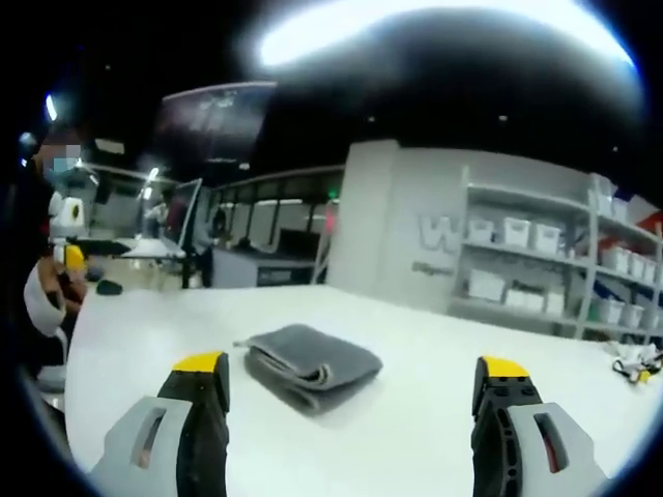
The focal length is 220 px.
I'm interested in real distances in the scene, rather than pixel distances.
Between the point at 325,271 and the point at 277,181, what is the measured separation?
8.435ft

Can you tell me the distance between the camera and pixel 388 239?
2.841 metres

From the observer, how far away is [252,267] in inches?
90.85

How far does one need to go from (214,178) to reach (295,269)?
2.258 meters

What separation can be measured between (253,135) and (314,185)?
3.590 m

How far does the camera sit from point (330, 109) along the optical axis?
8.666 ft

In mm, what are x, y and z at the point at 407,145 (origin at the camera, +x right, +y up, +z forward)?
(914, 1600, 2795)

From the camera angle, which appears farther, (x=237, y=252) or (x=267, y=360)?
(x=237, y=252)

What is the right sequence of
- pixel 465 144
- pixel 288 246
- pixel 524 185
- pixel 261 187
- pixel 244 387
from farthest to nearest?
pixel 261 187
pixel 288 246
pixel 465 144
pixel 524 185
pixel 244 387

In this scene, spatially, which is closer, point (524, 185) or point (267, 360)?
point (267, 360)

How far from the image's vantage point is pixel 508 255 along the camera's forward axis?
206.4 cm

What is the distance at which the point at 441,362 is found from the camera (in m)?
0.452

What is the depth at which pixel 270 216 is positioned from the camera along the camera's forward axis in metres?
4.504

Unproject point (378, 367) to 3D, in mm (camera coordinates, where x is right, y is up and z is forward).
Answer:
(60, -194, 345)

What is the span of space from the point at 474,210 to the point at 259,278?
2.692 m

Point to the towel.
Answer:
[311, 367]

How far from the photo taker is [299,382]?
25.7cm

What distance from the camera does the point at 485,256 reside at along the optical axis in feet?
7.220
